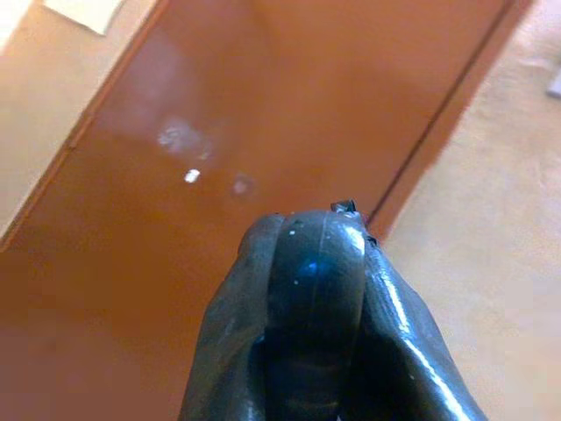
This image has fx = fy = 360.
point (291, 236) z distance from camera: 6 cm.
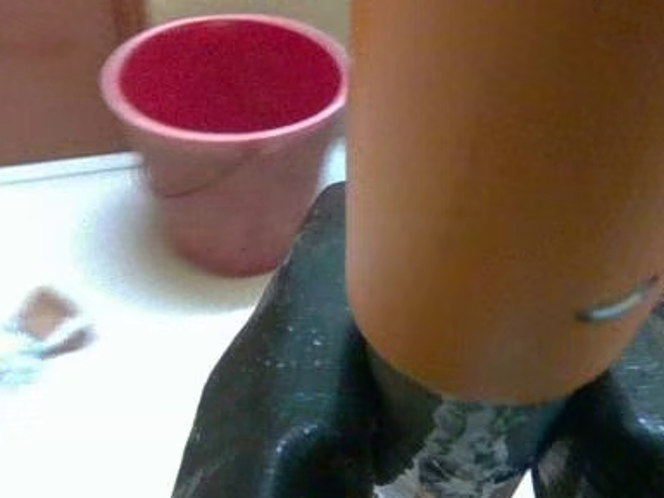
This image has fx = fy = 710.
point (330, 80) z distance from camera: 89 cm.
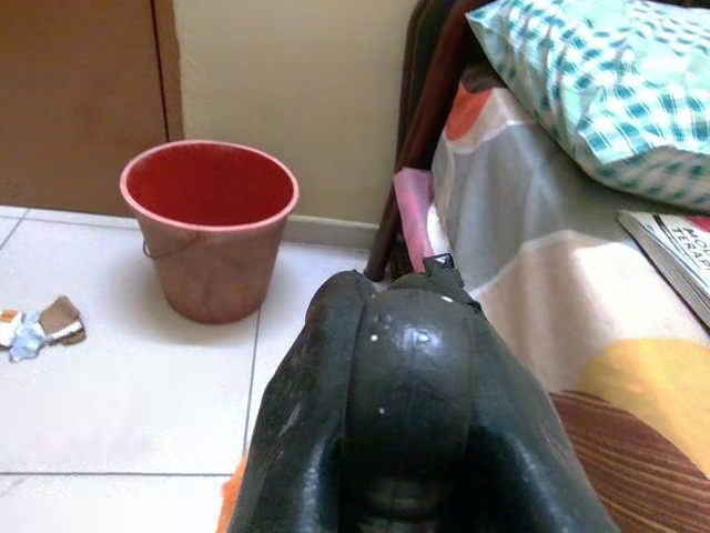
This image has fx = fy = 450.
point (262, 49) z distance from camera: 84 cm.
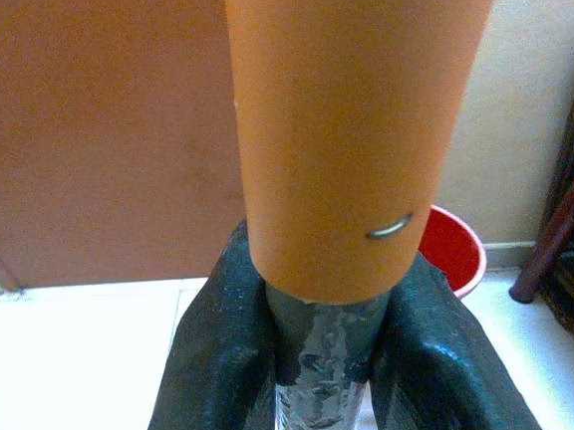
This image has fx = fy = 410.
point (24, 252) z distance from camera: 94 cm.
